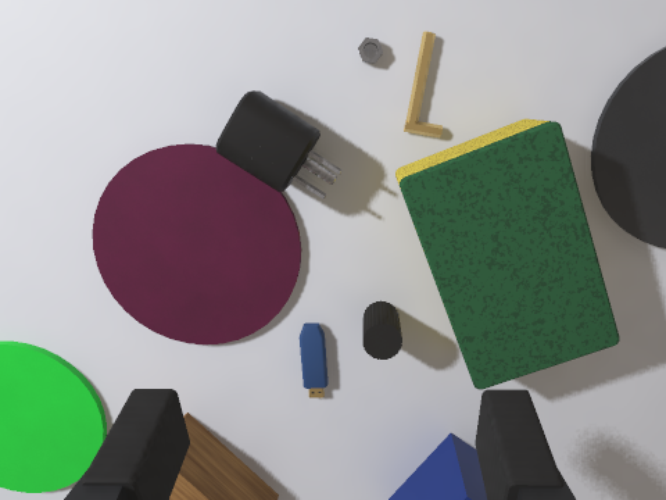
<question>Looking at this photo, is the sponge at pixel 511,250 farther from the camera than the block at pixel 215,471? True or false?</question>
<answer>false</answer>
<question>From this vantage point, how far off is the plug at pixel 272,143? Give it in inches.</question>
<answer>8.1 in</answer>
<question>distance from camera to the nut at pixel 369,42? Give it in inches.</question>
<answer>8.5 in</answer>
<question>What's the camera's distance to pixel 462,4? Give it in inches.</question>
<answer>8.4 in</answer>
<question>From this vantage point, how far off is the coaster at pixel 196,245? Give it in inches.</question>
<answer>9.8 in</answer>
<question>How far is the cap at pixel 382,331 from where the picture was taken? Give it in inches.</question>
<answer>9.0 in</answer>
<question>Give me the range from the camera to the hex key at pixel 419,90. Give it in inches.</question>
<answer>8.7 in</answer>
